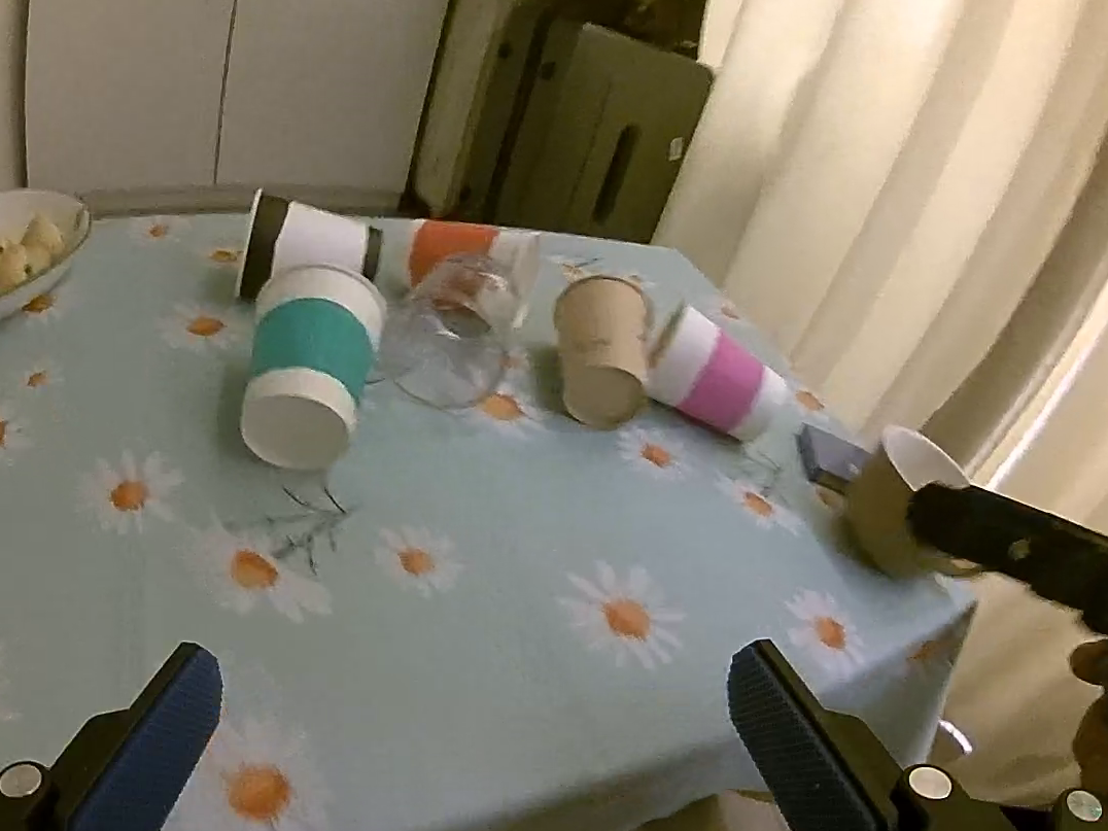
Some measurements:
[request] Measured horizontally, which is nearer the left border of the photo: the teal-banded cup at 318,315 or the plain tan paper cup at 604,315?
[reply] the teal-banded cup
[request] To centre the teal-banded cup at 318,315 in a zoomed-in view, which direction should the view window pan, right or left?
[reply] left
